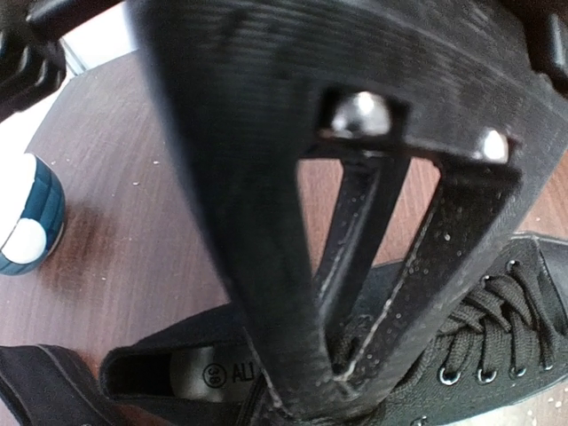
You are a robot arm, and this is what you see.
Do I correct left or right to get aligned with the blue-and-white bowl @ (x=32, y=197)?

Left.

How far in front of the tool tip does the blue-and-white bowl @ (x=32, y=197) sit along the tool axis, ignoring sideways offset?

It's 0.100 metres.

